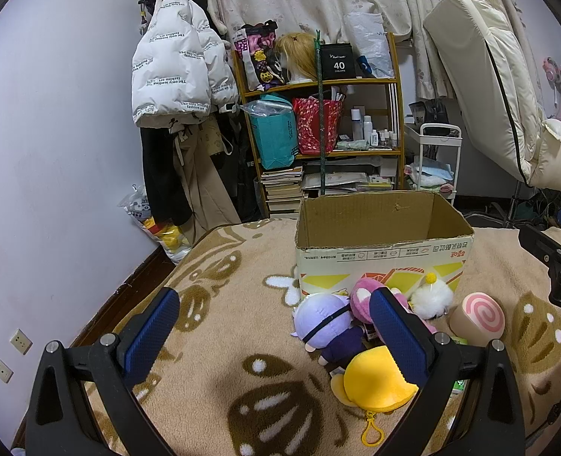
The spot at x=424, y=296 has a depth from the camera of 9.6 in.
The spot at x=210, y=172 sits 39.8 in from the camera.
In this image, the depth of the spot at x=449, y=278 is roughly 10.2 in.
